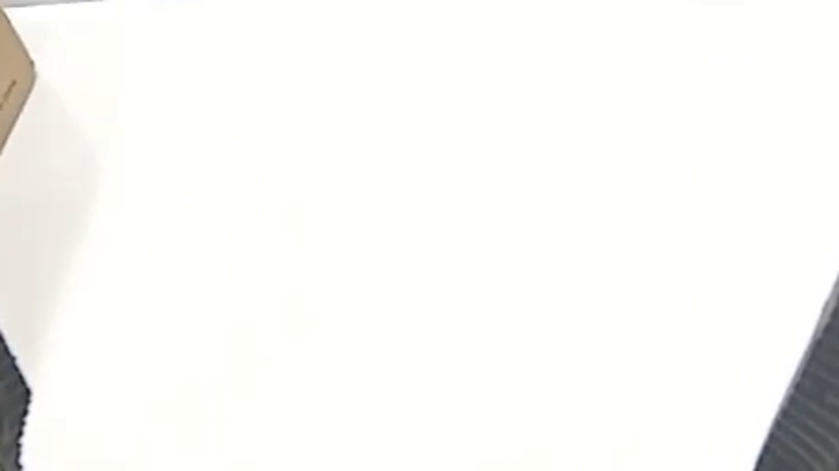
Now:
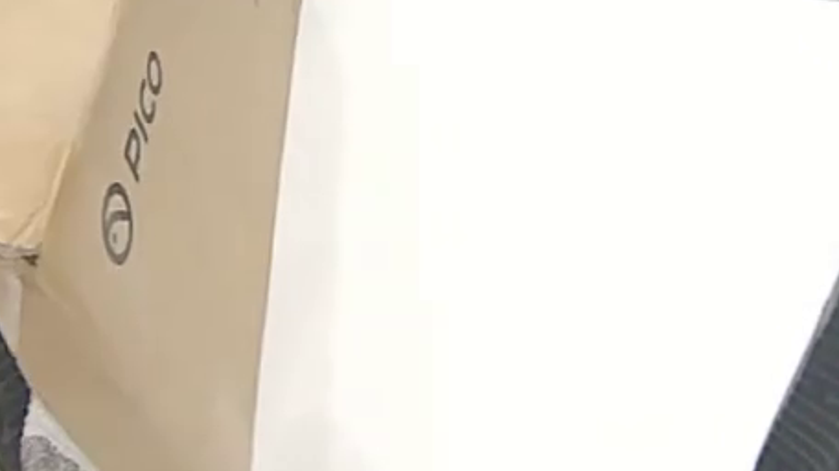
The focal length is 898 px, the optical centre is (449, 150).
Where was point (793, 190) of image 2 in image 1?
[503, 161]
